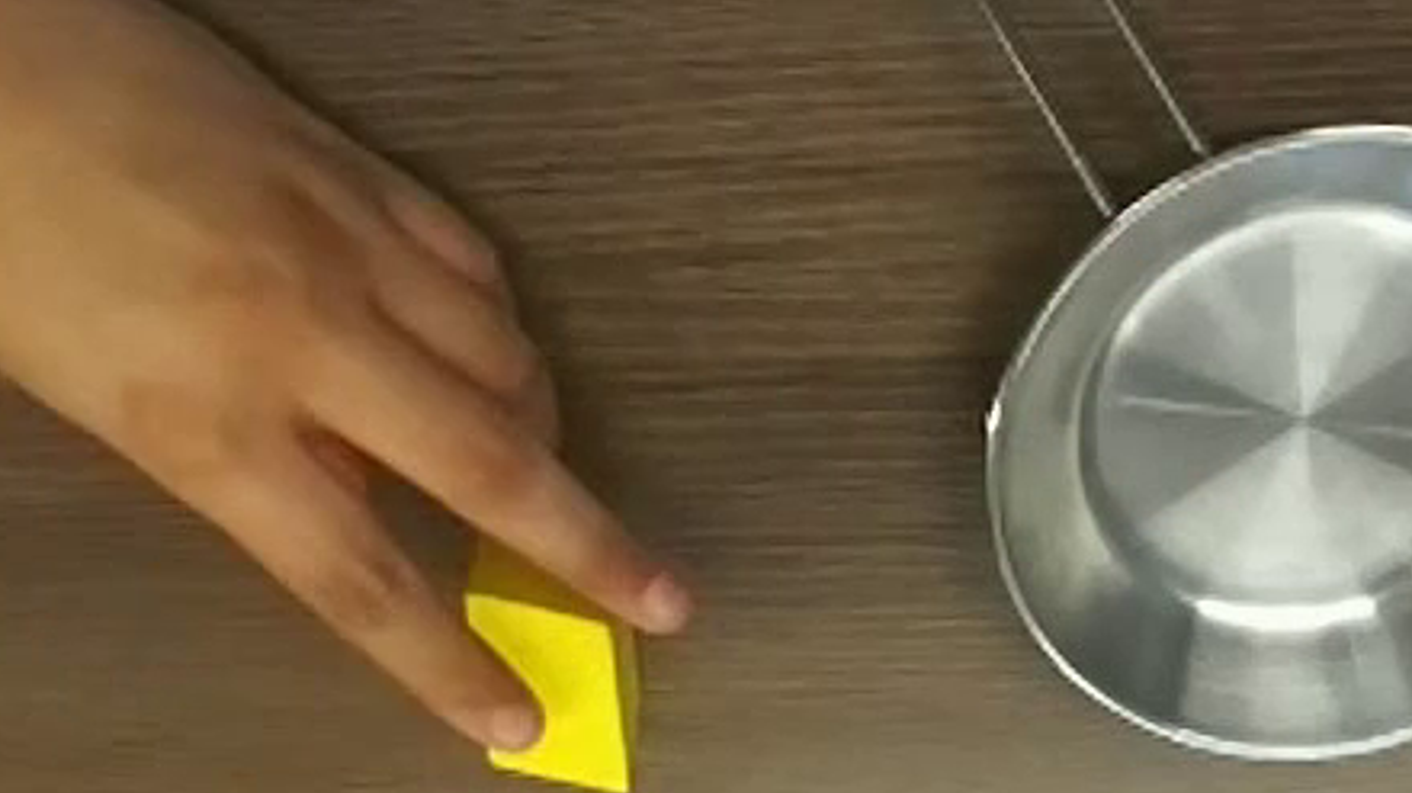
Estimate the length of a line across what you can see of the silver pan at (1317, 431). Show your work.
Real size ≈ 11.9 cm
Edges: (1033, 643), (1350, 126)
Apparent size = √((1350 − 1033)² + (643 − 126)²) = 606 px
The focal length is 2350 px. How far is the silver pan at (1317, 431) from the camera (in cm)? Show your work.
Depth = focal length × real size ÷ apparent size = 2350 × 11.9 ÷ 606 = 46.1 cm
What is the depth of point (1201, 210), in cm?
44.8
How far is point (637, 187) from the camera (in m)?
0.447
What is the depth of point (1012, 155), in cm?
45.0
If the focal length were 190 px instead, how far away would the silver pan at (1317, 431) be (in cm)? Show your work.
Depth = focal length × real size ÷ apparent size = 190 × 11.9 ÷ 606 = 3.7 cm
